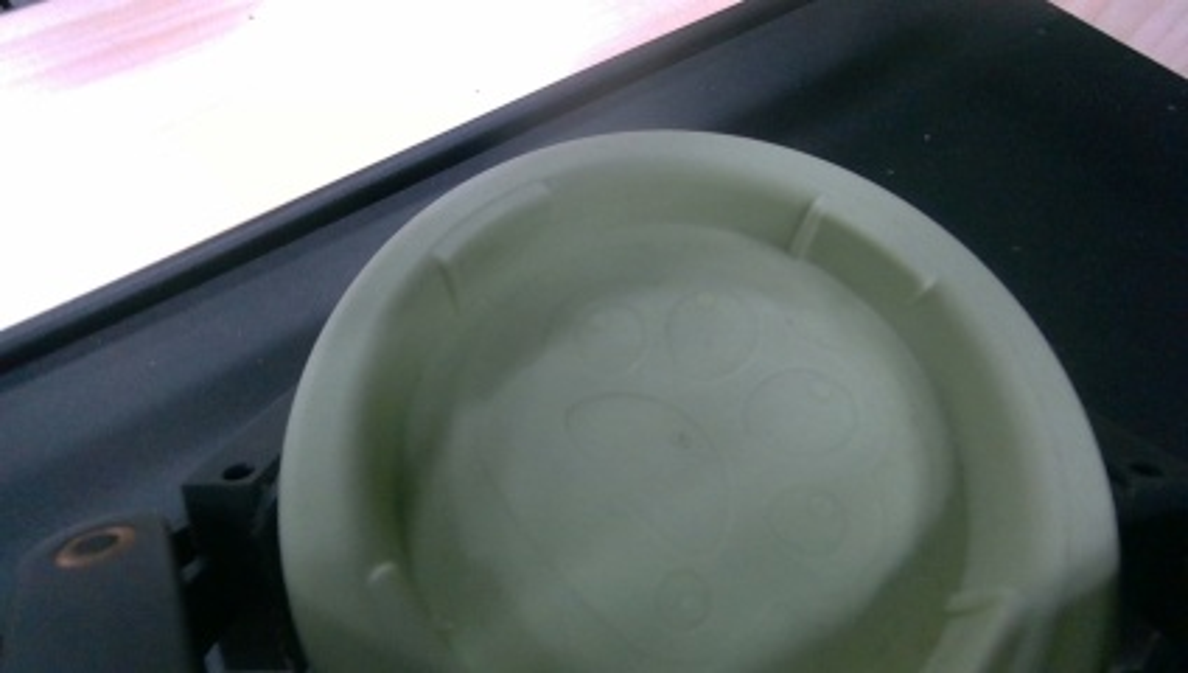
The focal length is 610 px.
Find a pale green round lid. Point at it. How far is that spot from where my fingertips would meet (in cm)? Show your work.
Where the fingertips would meet: pixel (646, 377), depth ≈ 11.4 cm
Pale green round lid: pixel (690, 438), depth ≈ 6.6 cm
Ahead = object depth - fingertip depth = 6.6 - 11.4 = -4.8 cm
Right of the fingertips ≈ 0.1 cm
Down from the fingertips ≈ 0.4 cm
Distance = √(ahead² + right² + down²) = √((-4.8)² + 0.1² + 0.4²) = 4.8 cm
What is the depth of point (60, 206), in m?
0.19
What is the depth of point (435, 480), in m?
0.06
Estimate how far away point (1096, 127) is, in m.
0.18
